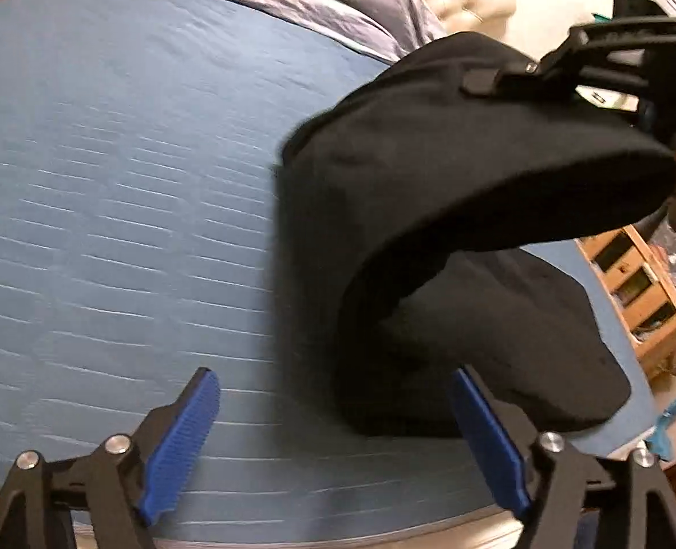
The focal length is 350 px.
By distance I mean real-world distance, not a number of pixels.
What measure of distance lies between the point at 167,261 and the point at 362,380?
0.120 metres

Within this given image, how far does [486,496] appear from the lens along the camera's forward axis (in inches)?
6.62

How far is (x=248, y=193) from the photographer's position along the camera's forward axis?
0.244 m

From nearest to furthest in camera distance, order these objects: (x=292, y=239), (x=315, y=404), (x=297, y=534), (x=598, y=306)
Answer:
1. (x=297, y=534)
2. (x=315, y=404)
3. (x=292, y=239)
4. (x=598, y=306)

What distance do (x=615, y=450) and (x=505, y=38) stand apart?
2.264 meters

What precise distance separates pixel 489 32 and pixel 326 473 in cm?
232.6

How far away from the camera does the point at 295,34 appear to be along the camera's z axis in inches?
32.23

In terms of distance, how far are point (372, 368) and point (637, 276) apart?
1598 millimetres

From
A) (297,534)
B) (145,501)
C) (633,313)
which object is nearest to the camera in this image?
(145,501)

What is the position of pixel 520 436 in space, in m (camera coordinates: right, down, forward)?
(0.047, 0.042, 0.076)

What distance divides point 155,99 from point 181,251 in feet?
0.641

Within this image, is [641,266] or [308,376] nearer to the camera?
[308,376]

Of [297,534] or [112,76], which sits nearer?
[297,534]

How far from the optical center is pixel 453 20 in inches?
57.63

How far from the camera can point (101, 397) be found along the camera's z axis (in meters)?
0.113

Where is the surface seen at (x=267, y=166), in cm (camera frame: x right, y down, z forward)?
(-5.8, -8.9, 28.0)

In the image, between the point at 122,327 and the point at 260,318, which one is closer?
the point at 122,327

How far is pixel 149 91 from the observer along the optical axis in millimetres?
276

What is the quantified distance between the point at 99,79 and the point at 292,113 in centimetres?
22.5

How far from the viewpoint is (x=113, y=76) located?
0.267 meters

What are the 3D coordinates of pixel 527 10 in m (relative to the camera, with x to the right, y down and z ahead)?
(1.159, -1.629, 1.478)

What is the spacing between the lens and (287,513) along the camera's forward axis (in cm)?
12.1

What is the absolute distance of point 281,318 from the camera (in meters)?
0.186
